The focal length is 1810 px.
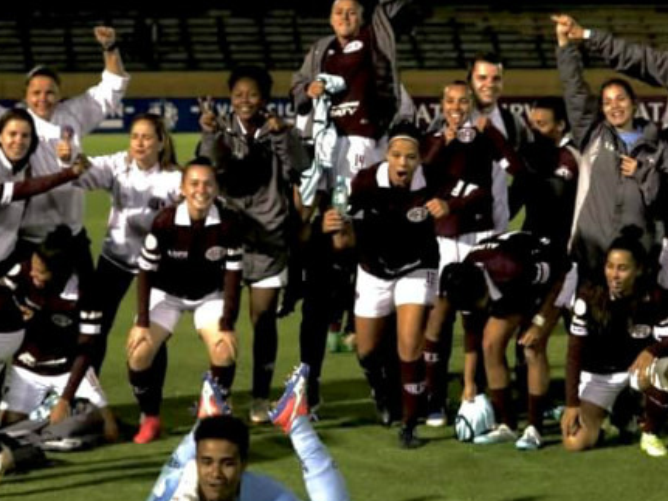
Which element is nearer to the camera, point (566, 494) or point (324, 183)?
point (566, 494)

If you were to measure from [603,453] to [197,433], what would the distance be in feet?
11.8

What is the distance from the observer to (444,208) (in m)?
10.4

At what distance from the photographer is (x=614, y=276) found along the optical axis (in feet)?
32.9

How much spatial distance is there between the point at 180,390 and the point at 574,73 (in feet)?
11.1

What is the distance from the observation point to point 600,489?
9248 mm

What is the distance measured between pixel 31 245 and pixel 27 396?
2.96ft

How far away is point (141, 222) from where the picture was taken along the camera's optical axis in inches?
433

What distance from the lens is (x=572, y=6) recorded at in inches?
1737

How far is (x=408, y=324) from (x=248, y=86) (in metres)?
1.86

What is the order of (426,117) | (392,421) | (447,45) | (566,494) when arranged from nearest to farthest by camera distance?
1. (566,494)
2. (392,421)
3. (426,117)
4. (447,45)

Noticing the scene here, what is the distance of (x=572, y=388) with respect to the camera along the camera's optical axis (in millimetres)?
10194

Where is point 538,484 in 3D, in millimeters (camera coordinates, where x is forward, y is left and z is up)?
(9374, -1062, -1215)

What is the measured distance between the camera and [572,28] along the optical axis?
1111 cm

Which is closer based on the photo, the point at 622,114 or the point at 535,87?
the point at 622,114

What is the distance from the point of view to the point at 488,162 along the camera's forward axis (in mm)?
10806

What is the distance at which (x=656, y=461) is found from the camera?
9.85m

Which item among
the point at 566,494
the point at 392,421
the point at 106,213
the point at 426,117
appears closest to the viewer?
the point at 566,494

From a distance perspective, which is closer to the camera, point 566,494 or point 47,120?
point 566,494

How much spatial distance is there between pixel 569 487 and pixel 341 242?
296 cm

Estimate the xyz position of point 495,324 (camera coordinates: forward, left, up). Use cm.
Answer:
(1045, -93, -43)

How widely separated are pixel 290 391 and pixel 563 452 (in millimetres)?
2857

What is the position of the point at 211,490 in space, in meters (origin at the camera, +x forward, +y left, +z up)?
(7.19, 0.48, -0.95)
